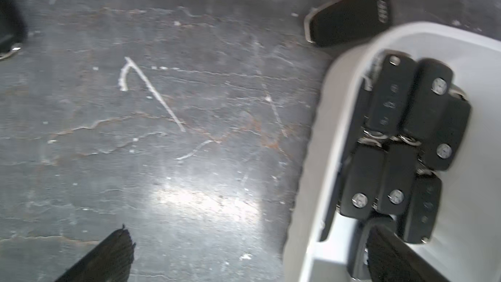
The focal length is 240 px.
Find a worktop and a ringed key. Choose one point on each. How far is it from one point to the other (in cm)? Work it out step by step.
Worktop: pixel (165, 124), depth ~ 20.2 cm
Ringed key: pixel (348, 19), depth ~ 19.0 cm
Gap in the image plane ~ 16.6 cm
Depth gap = 20.2 - 19.0 = 1.2 cm
Total distance = sqrt(gap in the image plane**2 + depth gap**2) = sqrt(16.6**2 + 1.2**2) = 16.6 cm
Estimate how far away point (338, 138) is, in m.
0.152
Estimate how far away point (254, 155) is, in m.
0.216
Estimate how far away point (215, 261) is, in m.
0.227
